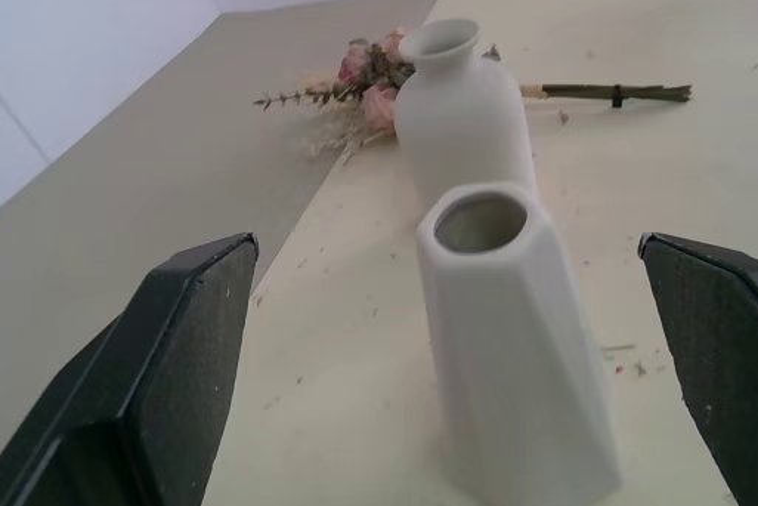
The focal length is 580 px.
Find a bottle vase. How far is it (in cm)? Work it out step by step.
Location: (463, 111)
Edge pixels: (395, 120), (523, 103)
Span in pixels = √((523 − 395)² + (120 − 103)²) = 129 px
Physical span ≈ 7.3 cm
Distance = focal length × physical span ÷ span in pixels = 580 × 7.3 ÷ 129 = 32.8 cm
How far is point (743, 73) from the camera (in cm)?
44.8
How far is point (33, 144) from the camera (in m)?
0.672
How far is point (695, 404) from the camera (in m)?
0.089
